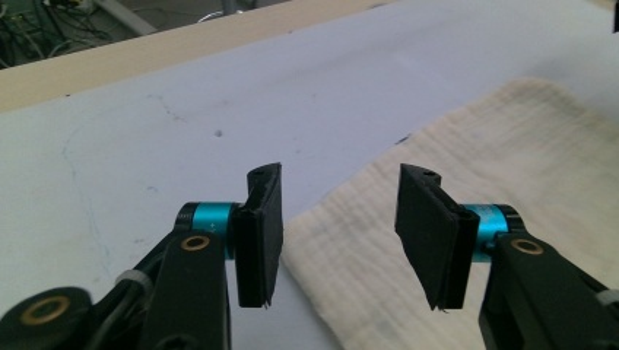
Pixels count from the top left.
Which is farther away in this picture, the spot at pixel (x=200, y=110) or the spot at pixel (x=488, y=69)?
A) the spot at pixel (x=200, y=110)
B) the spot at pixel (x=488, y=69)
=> B
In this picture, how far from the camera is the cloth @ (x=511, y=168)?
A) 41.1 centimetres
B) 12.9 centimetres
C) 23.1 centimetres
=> C
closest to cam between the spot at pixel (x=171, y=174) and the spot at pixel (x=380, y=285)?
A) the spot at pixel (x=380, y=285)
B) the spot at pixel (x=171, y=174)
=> A
